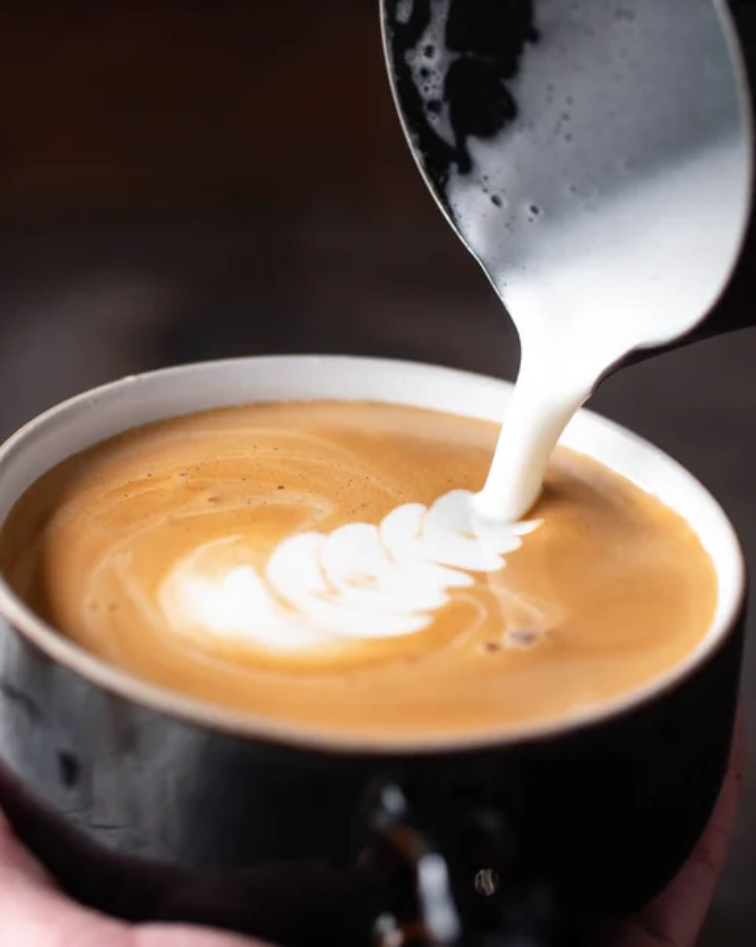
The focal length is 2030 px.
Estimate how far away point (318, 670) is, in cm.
26.8
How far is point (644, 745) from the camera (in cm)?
25.1
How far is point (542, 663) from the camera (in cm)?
27.3
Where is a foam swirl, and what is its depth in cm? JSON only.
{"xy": [340, 578], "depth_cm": 29.1}
